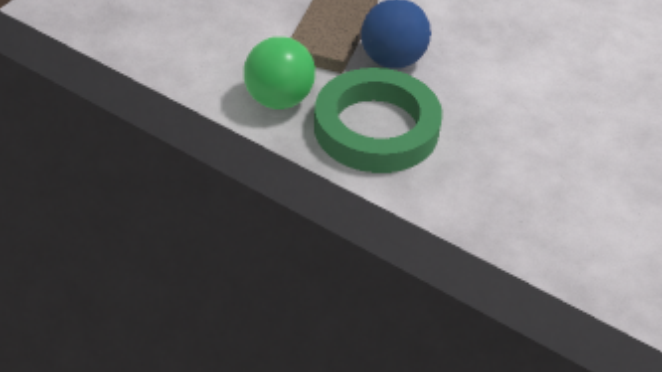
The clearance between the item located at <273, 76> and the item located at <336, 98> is 0.8 cm.
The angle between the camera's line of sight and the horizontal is 46°.
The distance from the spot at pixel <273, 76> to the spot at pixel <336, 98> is 6.5 cm.
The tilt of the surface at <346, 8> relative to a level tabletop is 0°.
